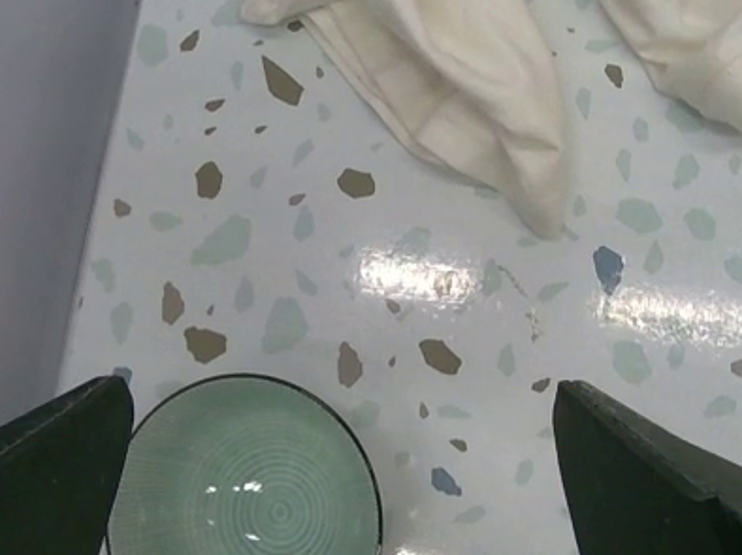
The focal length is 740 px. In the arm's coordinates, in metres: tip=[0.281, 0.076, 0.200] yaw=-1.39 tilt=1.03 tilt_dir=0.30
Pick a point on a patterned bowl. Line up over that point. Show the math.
Patterned bowl: at (245, 520)
Spot straight below the gripper: (440, 396)
Error right in the image ≈ -0.086 m
Error up in the image ≈ -0.054 m
Image right, in the arm's axes = (cos(yaw), sin(yaw)) = (cos(-1.39), sin(-1.39)) = (0.180, -0.984)
Image up, in the arm's axes = (-sin(yaw), cos(yaw)) = (0.984, 0.180)
Move = error right · image right + error up · image up = -0.086 · (0.180, -0.984) + (-0.054) · (0.984, 0.180) = (-0.069, 0.075) m
Target = tip + move = (0.281, 0.076) + (-0.069, 0.075) = (0.212, 0.151) m
Length of the move = √((-0.069)² + 0.075²) = 0.102 m
Lined up before moving (within 0.02 m)? 0.102 ≥ 0.02, so no
